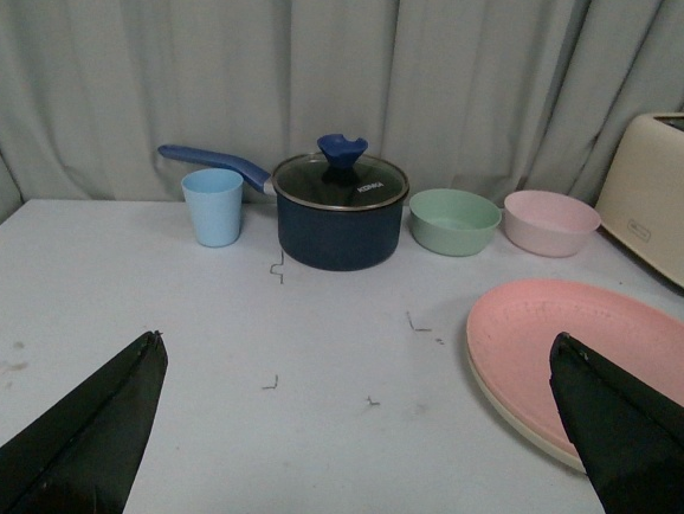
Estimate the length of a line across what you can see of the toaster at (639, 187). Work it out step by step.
True span ~ 18.1 cm
Edge pixels: (639, 116), (639, 257)
Apparent span = 257 - 116 = 141 px
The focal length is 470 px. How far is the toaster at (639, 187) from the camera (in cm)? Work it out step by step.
Depth = focal length * true span / apparent span = 470 * 18.1 / 141 = 60.3 cm
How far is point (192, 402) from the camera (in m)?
0.406
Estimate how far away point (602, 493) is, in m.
0.085
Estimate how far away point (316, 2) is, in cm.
53.4
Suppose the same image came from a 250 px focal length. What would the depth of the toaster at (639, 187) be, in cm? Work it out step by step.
Depth = focal length * true span / apparent span = 250 * 18.1 / 141 = 32.1 cm
